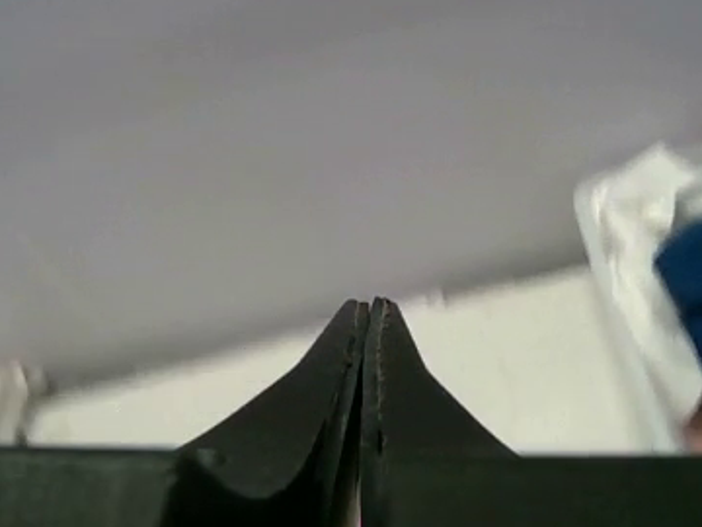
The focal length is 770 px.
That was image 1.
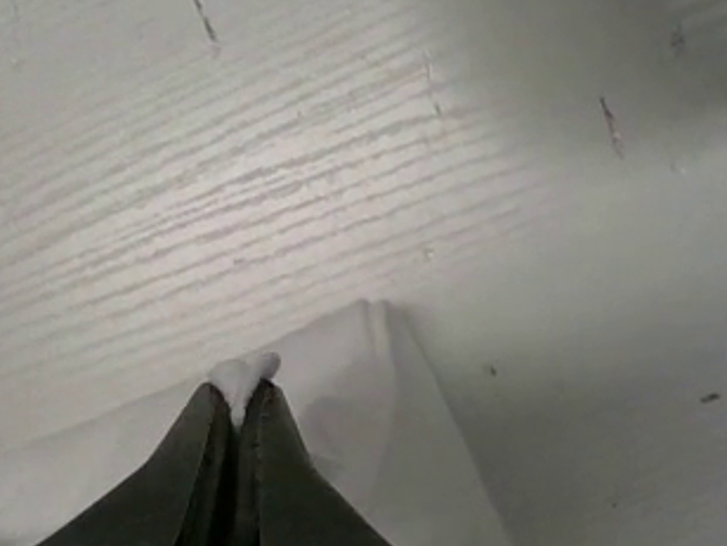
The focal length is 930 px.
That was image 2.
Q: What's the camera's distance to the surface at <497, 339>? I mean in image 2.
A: approx. 23.0 cm
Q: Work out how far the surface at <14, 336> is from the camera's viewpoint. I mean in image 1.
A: approx. 91.2 cm
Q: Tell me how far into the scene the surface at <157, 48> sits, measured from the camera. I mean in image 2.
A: approx. 23.5 cm
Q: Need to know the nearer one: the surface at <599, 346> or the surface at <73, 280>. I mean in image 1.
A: the surface at <599, 346>
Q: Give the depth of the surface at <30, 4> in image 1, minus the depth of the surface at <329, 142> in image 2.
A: 39.9 cm
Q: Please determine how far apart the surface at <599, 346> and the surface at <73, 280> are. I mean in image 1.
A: approx. 55.7 cm
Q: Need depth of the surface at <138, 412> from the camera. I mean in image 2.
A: approx. 23.6 cm
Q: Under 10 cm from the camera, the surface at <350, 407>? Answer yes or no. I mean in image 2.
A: no
